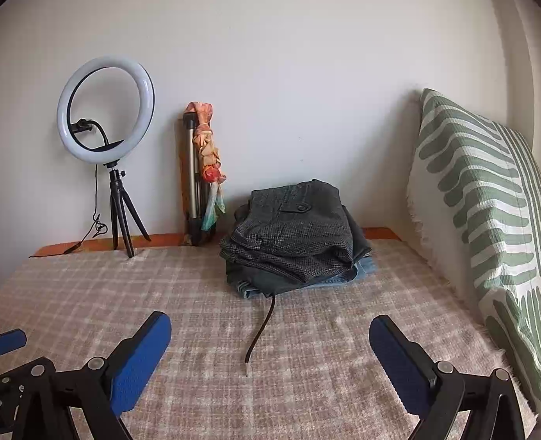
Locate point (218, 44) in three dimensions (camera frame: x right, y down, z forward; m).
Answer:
(-0.116, -0.407, 0.436)

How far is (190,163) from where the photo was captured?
0.477 m

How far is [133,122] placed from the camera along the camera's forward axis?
482 mm

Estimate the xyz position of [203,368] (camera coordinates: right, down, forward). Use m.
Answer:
(-0.085, 0.186, 0.254)

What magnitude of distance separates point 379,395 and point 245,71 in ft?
2.082

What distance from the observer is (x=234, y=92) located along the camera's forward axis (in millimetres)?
490

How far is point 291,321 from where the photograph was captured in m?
0.334

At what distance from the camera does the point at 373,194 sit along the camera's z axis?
616 mm

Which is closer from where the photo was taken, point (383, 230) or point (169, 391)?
point (169, 391)

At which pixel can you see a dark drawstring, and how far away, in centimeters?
[260, 331], 31.1 centimeters

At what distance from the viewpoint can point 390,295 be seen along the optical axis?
0.378 metres

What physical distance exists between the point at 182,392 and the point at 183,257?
31.3 centimetres

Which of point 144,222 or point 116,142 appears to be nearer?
point 116,142

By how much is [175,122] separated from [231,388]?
53.9 centimetres

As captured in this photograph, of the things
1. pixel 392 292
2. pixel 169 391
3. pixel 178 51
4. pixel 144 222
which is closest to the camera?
pixel 169 391

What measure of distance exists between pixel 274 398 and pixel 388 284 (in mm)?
302

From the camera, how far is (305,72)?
48.1cm

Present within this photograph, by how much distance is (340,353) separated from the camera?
27.7 centimetres
